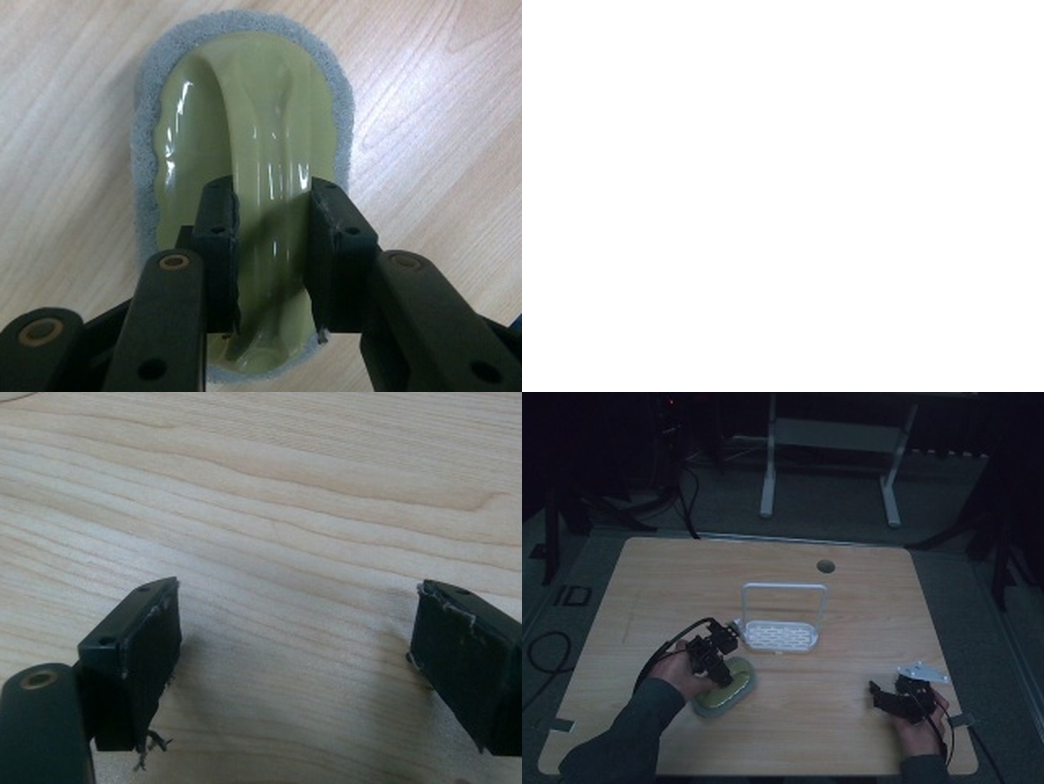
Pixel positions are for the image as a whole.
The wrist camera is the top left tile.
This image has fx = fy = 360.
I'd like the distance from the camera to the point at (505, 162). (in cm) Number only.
17.9
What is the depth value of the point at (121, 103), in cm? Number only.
14.9
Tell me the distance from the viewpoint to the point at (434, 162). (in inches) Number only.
6.8
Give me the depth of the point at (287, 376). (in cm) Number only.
17.5
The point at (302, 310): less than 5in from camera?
Yes.
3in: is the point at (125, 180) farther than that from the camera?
Yes.
